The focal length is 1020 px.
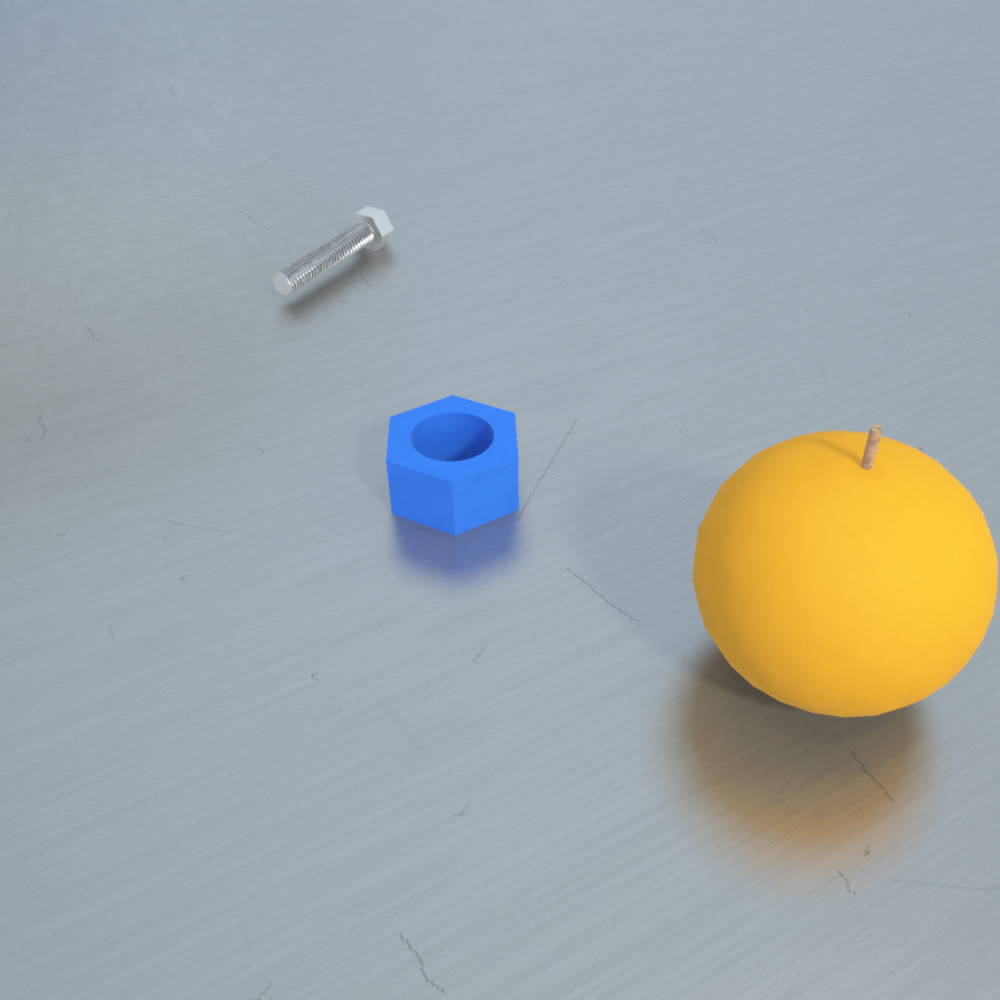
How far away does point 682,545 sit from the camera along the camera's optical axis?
29.7cm

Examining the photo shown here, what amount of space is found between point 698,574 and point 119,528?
17.4 centimetres

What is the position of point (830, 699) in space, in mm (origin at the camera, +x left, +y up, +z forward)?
(-72, -44, 224)

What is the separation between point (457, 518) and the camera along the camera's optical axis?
298mm

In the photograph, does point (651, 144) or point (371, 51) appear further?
point (371, 51)

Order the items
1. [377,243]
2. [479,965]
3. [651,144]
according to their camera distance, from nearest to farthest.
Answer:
[479,965], [377,243], [651,144]

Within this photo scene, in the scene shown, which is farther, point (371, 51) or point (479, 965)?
point (371, 51)

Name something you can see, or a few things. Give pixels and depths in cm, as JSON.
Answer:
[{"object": "nut", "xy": [454, 484], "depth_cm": 29.0}]

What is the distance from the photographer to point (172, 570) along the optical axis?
0.960 feet

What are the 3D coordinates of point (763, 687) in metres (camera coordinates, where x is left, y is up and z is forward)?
(-0.061, -0.043, 0.235)

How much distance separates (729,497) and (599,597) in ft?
0.196

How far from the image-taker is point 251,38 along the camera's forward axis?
2.319 feet

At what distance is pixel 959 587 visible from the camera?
8.37 inches

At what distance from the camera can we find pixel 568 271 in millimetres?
431

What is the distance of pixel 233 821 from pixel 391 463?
0.110 metres

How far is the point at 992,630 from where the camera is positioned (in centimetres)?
26.9

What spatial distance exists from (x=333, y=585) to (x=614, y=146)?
1.135 feet

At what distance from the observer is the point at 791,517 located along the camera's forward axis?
21.8cm
